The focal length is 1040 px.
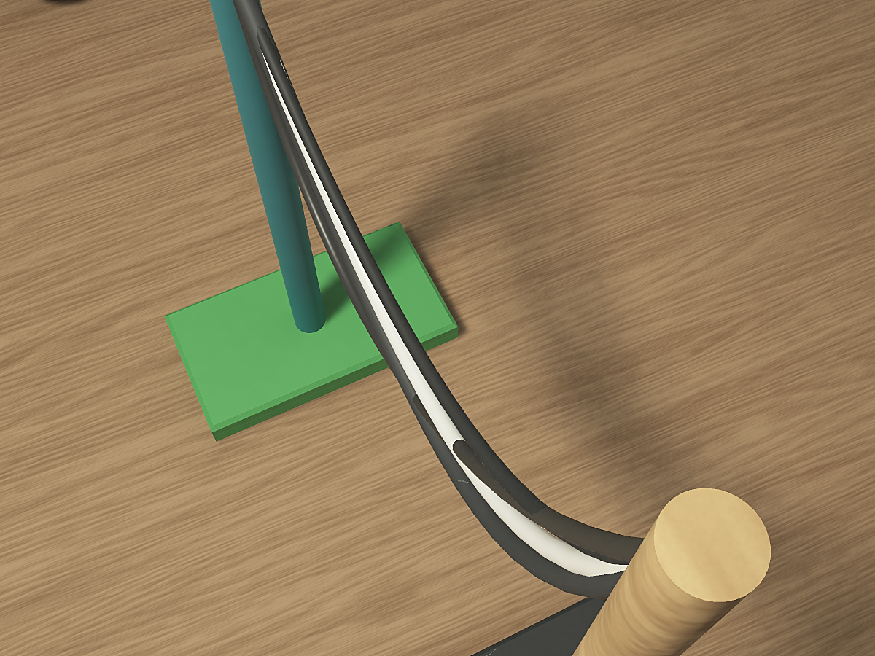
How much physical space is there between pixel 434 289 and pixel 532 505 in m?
0.303

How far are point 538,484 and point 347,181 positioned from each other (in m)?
0.193

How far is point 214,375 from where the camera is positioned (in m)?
0.483

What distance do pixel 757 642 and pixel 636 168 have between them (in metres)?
0.249

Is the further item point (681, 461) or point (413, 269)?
point (413, 269)

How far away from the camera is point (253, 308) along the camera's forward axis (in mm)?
499

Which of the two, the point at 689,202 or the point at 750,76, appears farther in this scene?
the point at 750,76

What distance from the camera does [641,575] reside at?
13.7cm

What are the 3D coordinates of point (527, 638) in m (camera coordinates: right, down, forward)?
(0.037, 0.128, 0.427)

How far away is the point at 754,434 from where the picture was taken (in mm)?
485

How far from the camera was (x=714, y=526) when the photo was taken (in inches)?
5.07

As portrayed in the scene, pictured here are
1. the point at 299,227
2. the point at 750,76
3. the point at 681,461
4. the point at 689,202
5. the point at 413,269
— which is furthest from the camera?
the point at 750,76

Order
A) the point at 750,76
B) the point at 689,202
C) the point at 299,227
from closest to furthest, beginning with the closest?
the point at 299,227 → the point at 689,202 → the point at 750,76

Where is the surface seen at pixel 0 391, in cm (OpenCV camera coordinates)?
(-20.9, 3.0, 49.6)

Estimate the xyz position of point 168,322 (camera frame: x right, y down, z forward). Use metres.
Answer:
(-0.129, -0.003, 0.497)

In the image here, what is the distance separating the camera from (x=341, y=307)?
19.66 inches

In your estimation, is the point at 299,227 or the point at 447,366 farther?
the point at 447,366

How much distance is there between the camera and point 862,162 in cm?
55.7

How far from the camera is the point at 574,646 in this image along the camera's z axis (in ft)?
1.396

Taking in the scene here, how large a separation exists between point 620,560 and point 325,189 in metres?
0.157

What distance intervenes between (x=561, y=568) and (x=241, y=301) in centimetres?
32.6

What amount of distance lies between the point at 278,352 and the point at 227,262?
0.226ft

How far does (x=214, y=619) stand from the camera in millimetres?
446
